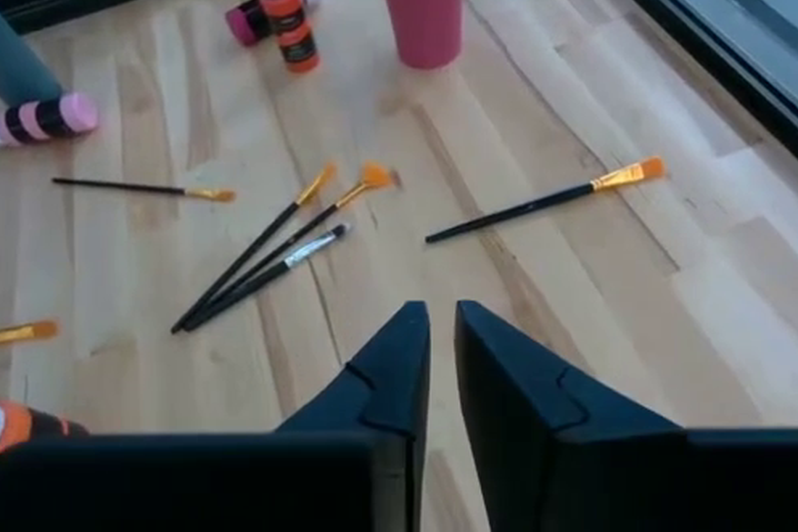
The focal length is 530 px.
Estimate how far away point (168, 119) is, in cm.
47.9
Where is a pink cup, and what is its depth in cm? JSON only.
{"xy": [420, 34], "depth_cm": 44.5}
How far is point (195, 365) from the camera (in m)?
0.351
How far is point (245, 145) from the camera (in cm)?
45.1
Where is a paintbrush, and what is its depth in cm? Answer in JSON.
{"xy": [649, 169], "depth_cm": 38.7}
